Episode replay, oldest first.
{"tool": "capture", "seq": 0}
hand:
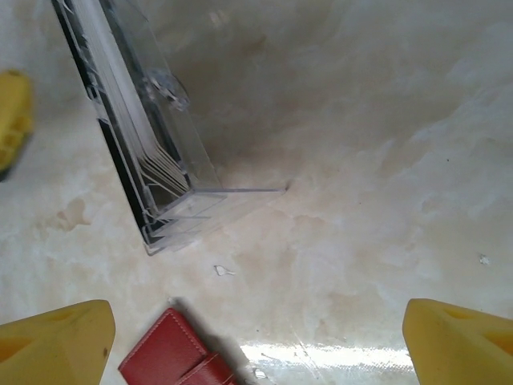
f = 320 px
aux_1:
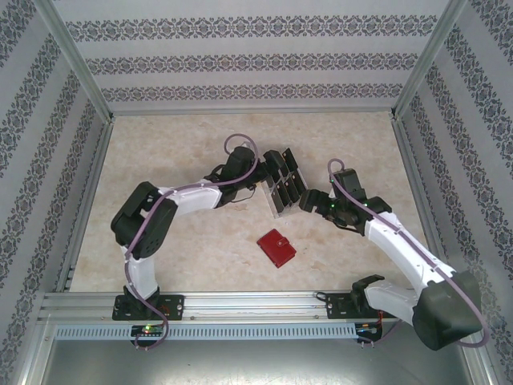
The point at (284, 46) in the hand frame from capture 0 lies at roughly 0.20 metres from the camera.
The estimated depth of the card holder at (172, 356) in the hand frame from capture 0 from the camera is 0.22 metres.
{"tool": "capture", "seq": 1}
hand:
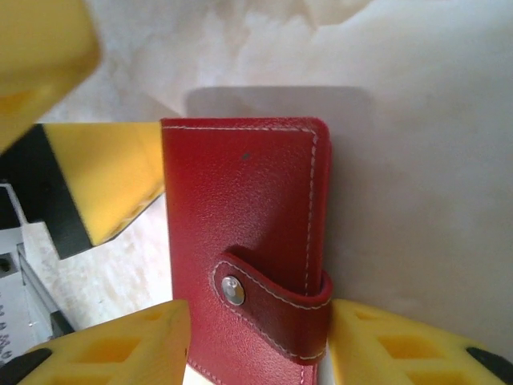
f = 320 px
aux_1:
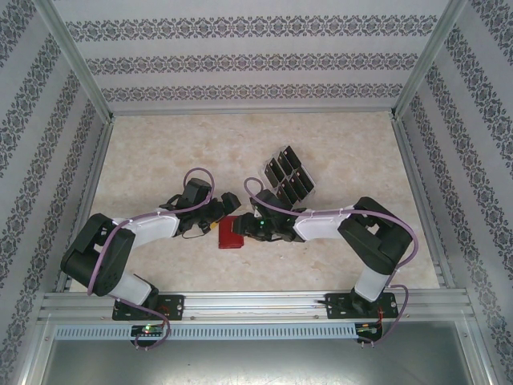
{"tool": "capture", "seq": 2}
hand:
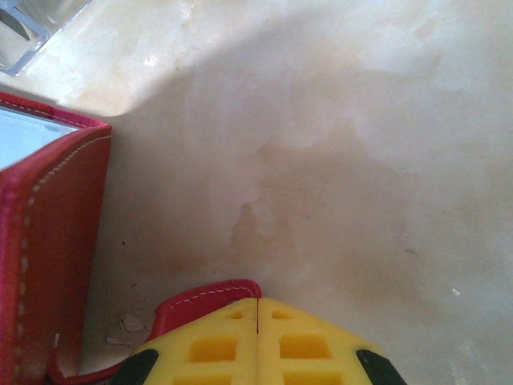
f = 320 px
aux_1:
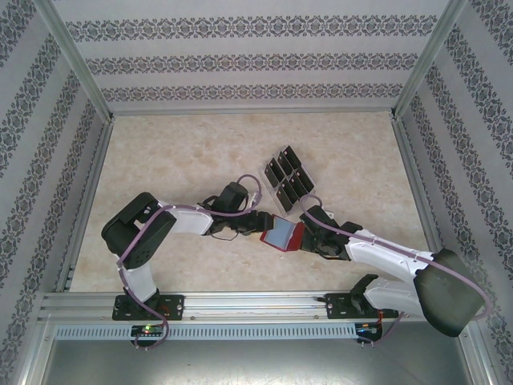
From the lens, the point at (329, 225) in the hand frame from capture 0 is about 0.19 metres away.
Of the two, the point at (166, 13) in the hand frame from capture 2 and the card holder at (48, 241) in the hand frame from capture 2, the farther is the point at (166, 13) in the hand frame from capture 2.
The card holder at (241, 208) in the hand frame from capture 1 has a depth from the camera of 0.09 metres.
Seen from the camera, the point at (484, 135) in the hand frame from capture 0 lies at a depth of 0.15 metres.
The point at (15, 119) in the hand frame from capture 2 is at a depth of 0.10 metres.
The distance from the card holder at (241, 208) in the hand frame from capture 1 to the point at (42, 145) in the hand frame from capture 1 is 0.10 metres.
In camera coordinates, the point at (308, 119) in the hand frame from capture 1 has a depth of 0.08 metres.
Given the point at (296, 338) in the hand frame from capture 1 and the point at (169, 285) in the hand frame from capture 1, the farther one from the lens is the point at (169, 285) in the hand frame from capture 1.
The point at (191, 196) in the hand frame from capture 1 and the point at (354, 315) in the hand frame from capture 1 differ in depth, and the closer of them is the point at (354, 315) in the hand frame from capture 1.
